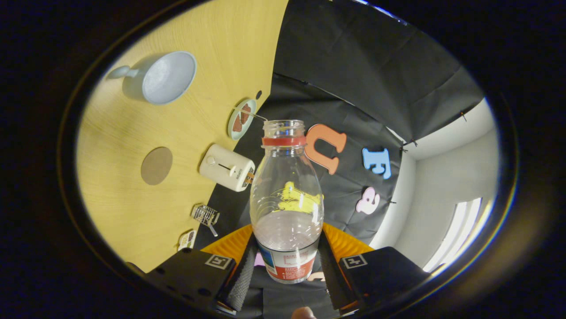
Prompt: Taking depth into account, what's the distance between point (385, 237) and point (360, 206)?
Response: 830 millimeters.

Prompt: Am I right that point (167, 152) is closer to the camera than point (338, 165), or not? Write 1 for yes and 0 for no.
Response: 1

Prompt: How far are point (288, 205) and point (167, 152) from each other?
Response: 305 millimeters.

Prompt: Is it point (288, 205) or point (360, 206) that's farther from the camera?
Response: Point (360, 206).

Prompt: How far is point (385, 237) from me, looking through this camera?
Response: 1167 millimeters.

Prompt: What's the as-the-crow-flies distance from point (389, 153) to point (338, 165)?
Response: 659 millimeters.

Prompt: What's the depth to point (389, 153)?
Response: 1131 millimeters.

